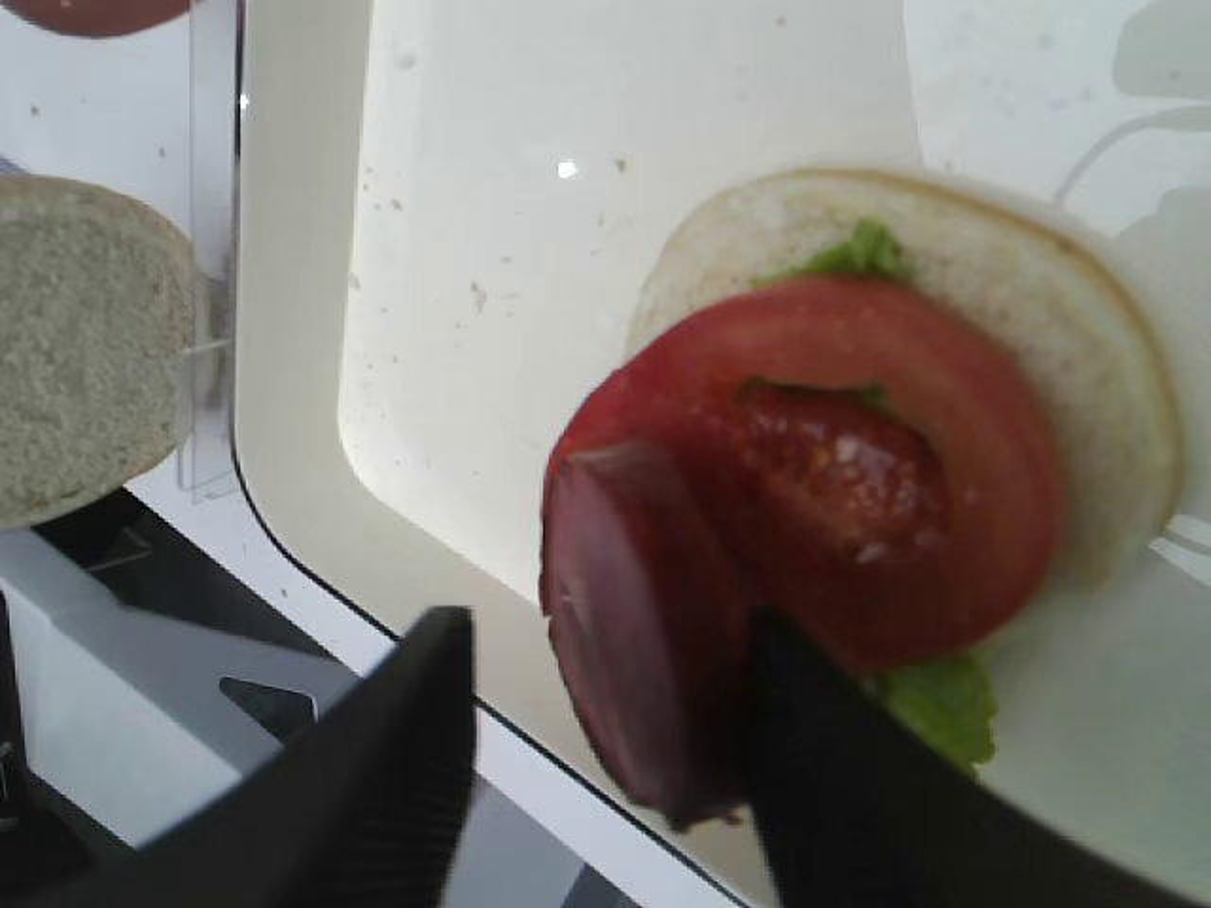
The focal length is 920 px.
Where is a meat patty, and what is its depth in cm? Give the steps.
Pixel: (644, 625)
Edge pixels: (600, 448), (712, 817)
Size in the image = √((712 - 600)² + (817 - 448)²) = 386 px
Actual size ≈ 4.8 cm
Depth = focal length × actual size / size in the image = 920 × 4.8 / 386 = 11.4 cm
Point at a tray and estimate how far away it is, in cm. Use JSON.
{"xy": [303, 286], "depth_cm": 21.1}
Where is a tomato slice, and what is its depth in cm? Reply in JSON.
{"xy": [892, 490], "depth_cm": 12.6}
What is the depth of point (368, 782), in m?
0.078
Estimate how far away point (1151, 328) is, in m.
0.127
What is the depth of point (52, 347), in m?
0.212
